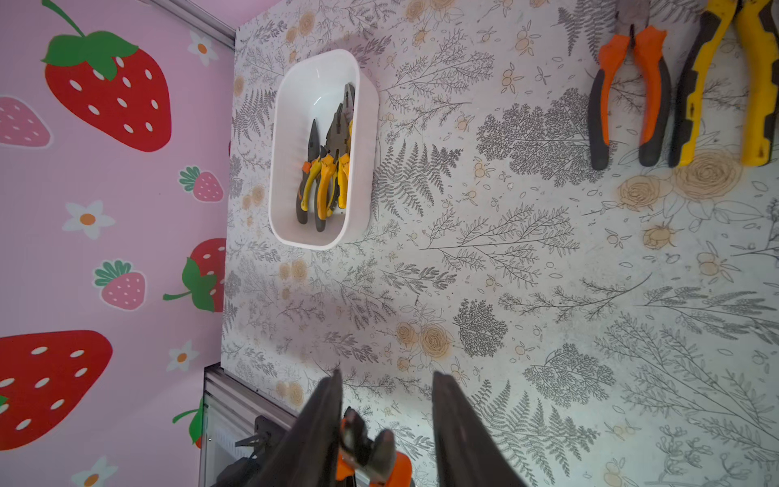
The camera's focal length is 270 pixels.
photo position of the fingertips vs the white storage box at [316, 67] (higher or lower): lower
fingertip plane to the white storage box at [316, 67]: 40.4 centimetres
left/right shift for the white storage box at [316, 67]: 10.3 centimetres left
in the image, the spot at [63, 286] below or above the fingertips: above
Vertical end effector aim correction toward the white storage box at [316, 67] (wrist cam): up
